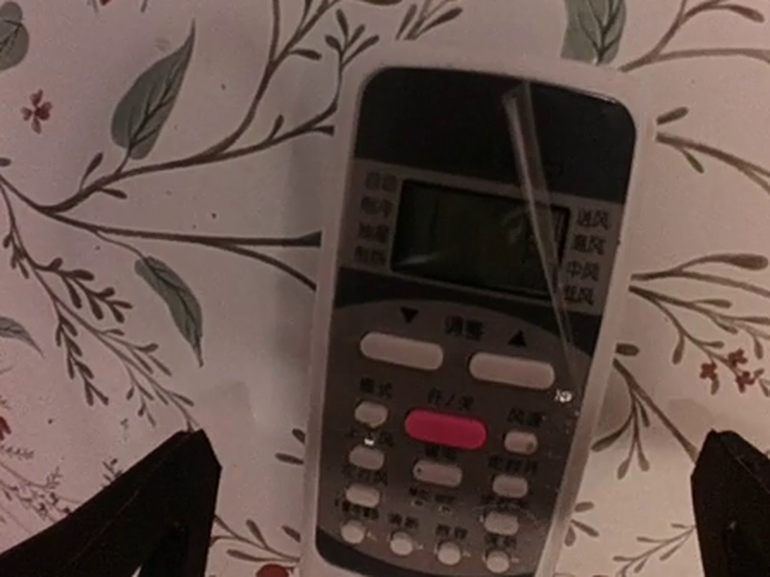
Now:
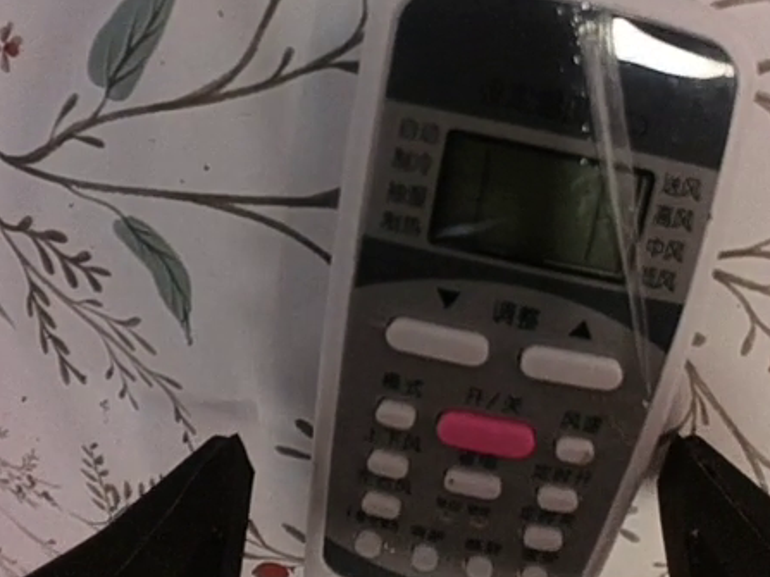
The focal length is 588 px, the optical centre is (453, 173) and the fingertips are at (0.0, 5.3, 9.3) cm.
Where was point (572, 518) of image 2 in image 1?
[525, 504]
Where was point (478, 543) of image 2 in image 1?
[446, 529]
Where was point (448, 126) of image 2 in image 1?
[404, 177]
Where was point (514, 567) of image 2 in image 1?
[479, 551]
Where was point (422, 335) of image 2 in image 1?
[389, 345]
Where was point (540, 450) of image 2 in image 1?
[491, 442]
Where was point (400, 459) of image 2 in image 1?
[377, 452]
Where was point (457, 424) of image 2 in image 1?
[421, 420]
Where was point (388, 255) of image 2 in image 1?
[360, 281]
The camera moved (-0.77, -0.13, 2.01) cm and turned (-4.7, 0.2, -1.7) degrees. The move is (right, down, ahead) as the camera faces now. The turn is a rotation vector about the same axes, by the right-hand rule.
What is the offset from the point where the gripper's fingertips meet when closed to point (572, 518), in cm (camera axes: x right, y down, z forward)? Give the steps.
In image 1: (525, 504)
Lens distortion: large, but it mostly cancels out here
With the camera's turn undone = (525, 504) rotated by (4.7, -0.2, 1.7) degrees = (511, 445)
Parallax in y = 445 - 518 = -73 px
Pixels from centre = 445 - 173 = 272 px
Depth = (focal length × move down - pixels from centre × move ahead) / parallax = (588 × (-0.13) - 272 × 2.01) / (-73) = (-76.44 - 546.72) / (-73) = -623.16 / (-73) = 8.5 cm
Right of the camera ≈ 2.0 cm
Down from the camera ≈ 5.8 cm
From the fingertips = (right, down, depth) - fingertips = (2.0, 5.8, 8.5) - (0.0, 5.3, 9.3) = (2.0, 0.5, -0.8) cm
Is that point where the fingertips would close? yes
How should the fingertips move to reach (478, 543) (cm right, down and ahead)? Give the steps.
In image 1: (446, 529)
Lens distortion: large, but it mostly cancels out here
With the camera's turn undone = (446, 529) rotated by (4.7, -0.2, 1.7) degrees = (435, 466)
Parallax in y = 466 - 543 = -77 px
Pixels from centre = 466 - 173 = 293 px
Depth = (focal length × move down - pixels from centre × move ahead) / parallax = (588 × (-0.13) - 293 × 2.01) / (-77) = (-76.44 - 588.93) / (-77) = -665.37 / (-77) = 8.6 cm
Right of the camera ≈ 0.4 cm
Down from the camera ≈ 6.3 cm
From the fingertips = (right, down, depth) - fingertips = (0.4, 6.3, 8.6) - (0.0, 5.3, 9.3) = (0.4, 1.0, -0.7) cm
Is that point where the fingertips would close? yes
